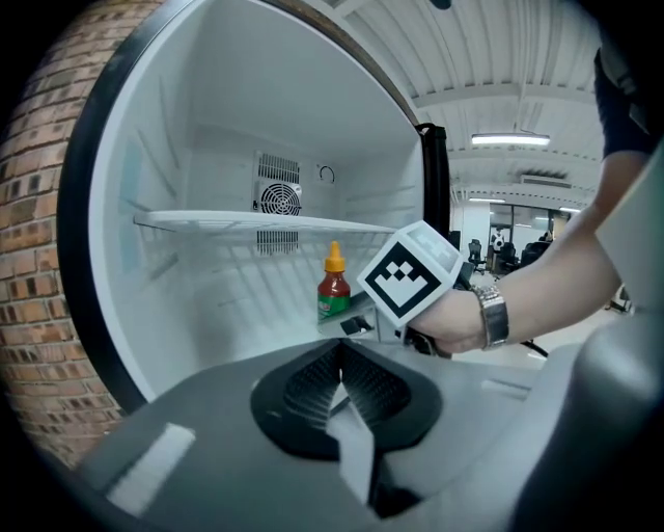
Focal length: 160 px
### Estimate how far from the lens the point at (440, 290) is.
4.4 in.

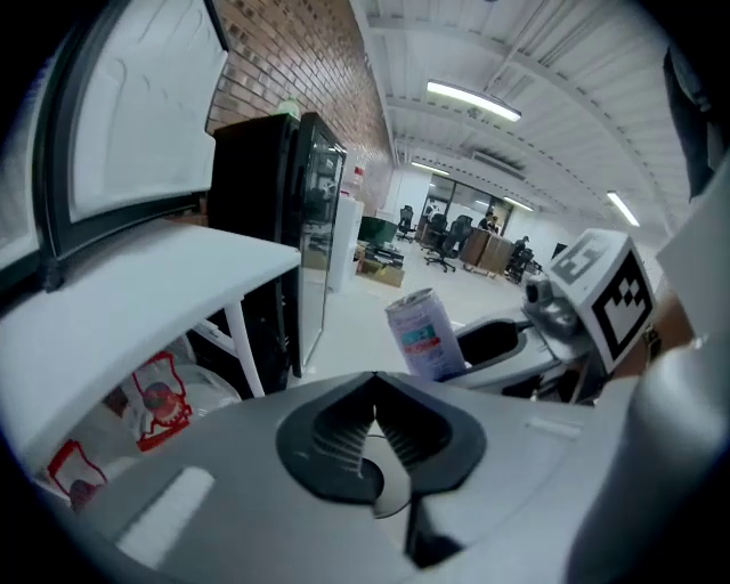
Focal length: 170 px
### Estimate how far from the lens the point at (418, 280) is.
94.8 in.

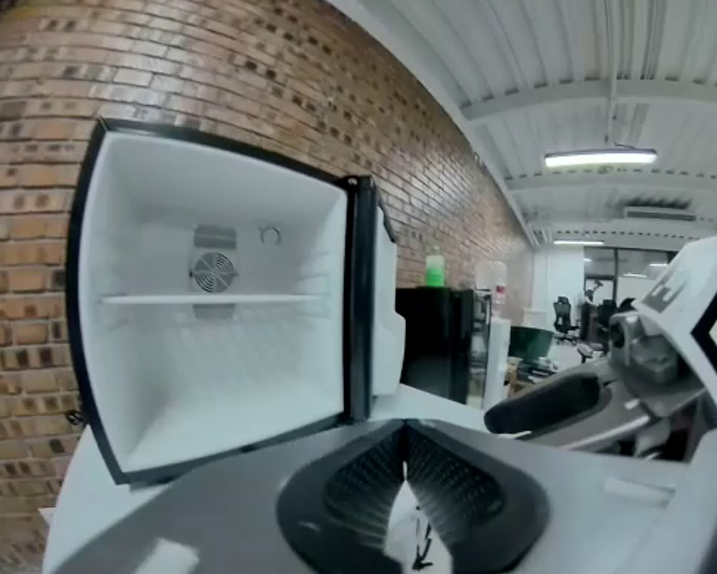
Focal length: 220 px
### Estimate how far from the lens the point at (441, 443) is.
2.7 in.

